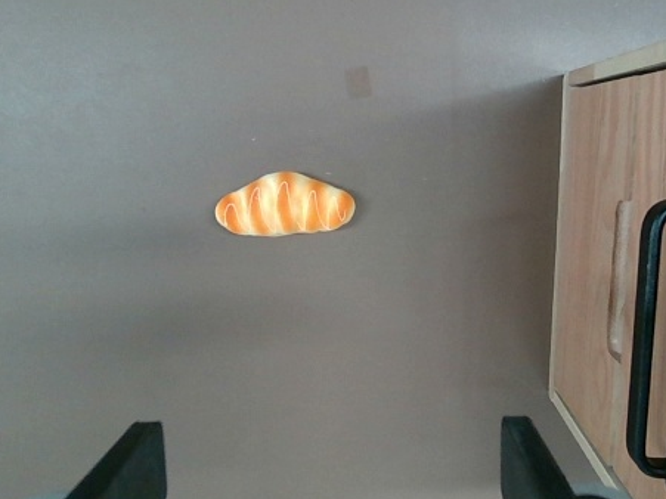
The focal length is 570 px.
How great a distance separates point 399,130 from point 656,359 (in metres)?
0.310

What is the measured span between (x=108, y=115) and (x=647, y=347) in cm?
52.7

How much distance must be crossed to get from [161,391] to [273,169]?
27.5 cm

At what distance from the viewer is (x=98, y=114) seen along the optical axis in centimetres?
59.2

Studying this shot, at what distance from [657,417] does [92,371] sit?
551 millimetres

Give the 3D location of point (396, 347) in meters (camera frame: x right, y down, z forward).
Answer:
(0.068, 0.103, 0.611)

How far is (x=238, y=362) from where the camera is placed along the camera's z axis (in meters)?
0.630

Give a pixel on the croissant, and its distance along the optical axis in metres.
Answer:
(287, 205), 0.556 metres

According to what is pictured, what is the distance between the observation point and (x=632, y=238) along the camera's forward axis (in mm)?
398

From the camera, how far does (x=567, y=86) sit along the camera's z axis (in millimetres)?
535

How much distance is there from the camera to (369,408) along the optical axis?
2.057ft

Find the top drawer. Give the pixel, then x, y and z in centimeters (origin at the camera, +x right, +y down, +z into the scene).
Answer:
(606,220), at (22.0, -2.3, 44.6)

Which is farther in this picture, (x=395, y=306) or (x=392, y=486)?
(x=392, y=486)

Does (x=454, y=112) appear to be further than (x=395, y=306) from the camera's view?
No

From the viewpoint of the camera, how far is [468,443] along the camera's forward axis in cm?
62.5

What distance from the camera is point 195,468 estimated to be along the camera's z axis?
0.660 m

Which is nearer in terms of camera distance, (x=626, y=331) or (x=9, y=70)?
(x=626, y=331)

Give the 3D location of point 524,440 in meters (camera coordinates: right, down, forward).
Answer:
(0.044, 0.044, 0.131)

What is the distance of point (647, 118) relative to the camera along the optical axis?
375 mm
